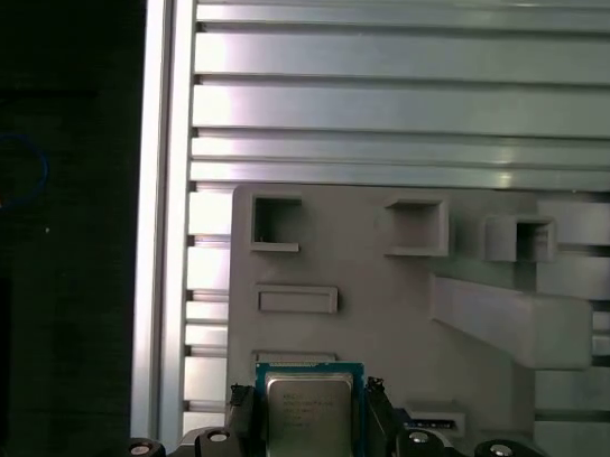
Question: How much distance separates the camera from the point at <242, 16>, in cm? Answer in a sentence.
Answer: The point at <242, 16> has a depth from the camera of 32.9 cm.

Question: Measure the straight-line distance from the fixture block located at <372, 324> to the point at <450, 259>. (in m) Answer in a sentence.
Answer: A straight line from the fixture block located at <372, 324> to the point at <450, 259> would be 0.072 m long.

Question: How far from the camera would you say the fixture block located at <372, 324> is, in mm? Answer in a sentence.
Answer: The fixture block located at <372, 324> lies at roughly 315 mm from the camera.

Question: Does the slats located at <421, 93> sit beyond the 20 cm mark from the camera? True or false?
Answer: true

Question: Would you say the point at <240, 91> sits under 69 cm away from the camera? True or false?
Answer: true

